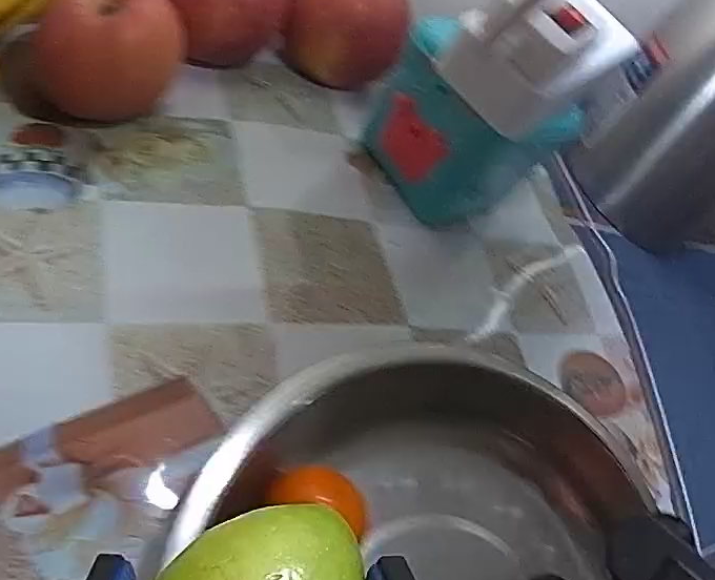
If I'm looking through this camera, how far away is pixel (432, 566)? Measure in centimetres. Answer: 24.1 cm.
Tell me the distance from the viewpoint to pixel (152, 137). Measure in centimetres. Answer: 29.8 cm.
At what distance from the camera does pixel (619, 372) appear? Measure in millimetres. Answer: 352 mm.
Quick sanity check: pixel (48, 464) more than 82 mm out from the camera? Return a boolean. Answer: True
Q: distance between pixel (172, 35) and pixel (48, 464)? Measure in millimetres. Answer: 197 mm.
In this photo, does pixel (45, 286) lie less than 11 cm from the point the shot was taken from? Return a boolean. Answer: False
